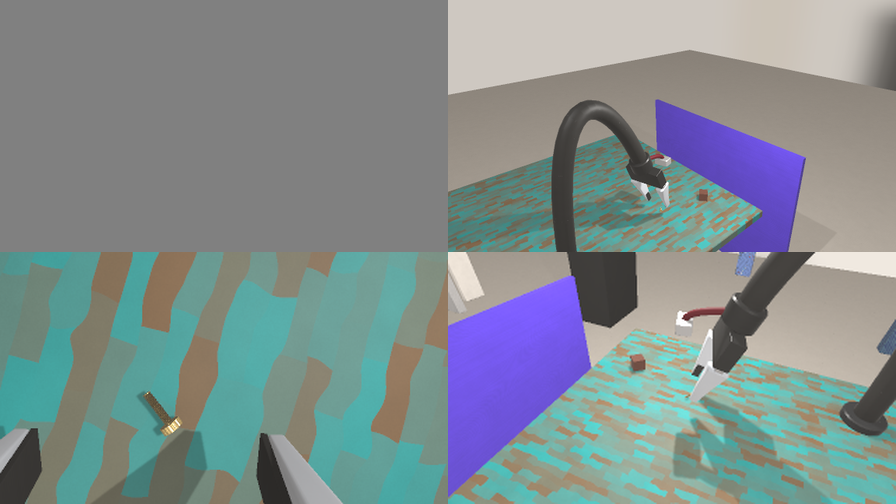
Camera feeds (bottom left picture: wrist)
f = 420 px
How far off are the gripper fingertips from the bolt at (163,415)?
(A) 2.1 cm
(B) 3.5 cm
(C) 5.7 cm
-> (B)
